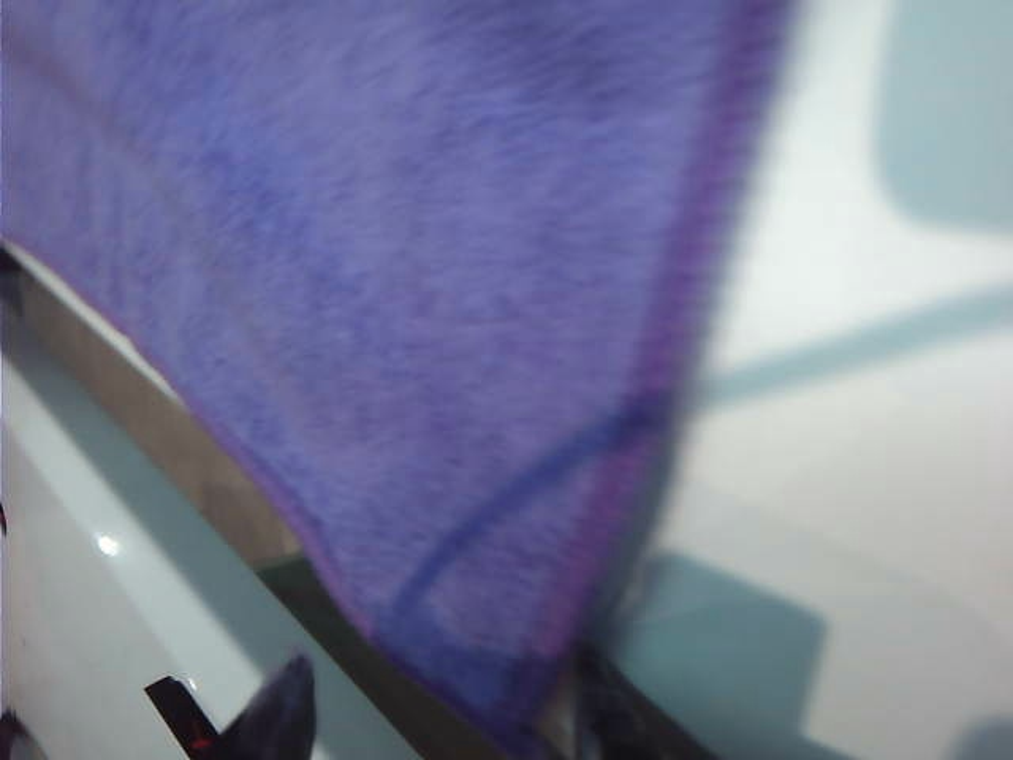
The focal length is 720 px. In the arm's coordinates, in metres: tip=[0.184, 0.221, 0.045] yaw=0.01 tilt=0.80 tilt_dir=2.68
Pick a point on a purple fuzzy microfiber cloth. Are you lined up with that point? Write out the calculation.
Purple fuzzy microfiber cloth: pixel (405, 238)
Spot straight below the gripper: (519, 617)
Offset right in the image ≈ -0.023 m
Offset up in the image ≈ 0.054 m
Image right, in the arm's axes = (cos(yaw), sin(yaw)) = (cos(0.01), sin(0.01)) = (1.000, 0.010)
Image up, in the arm's axes = (-sin(yaw), cos(yaw)) = (-0.010, 1.000)
Move = offset right × image right + offset up × image up = -0.023 × (1.000, 0.010) + 0.054 × (-0.010, 1.000) = (-0.024, 0.054) m
New position = tip + move = (0.184, 0.221) + (-0.024, 0.054) = (0.160, 0.275) m
Distance to move = √((-0.024)² + 0.054²) = 0.059 m
Lined up (within 0.02 m)? 0.059 ≥ 0.02, so no
